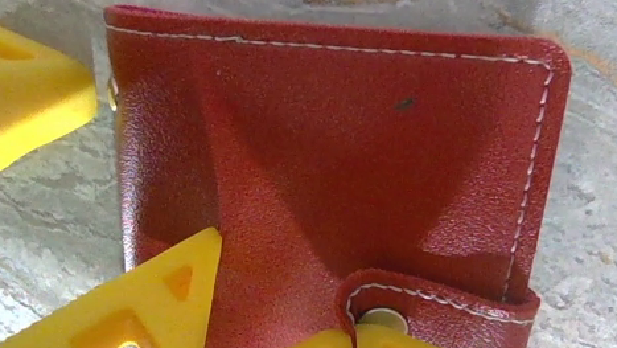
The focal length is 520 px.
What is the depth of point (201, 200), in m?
0.097
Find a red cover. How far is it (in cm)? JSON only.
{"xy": [367, 168], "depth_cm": 8.7}
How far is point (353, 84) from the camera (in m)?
0.082
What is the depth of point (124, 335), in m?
0.080
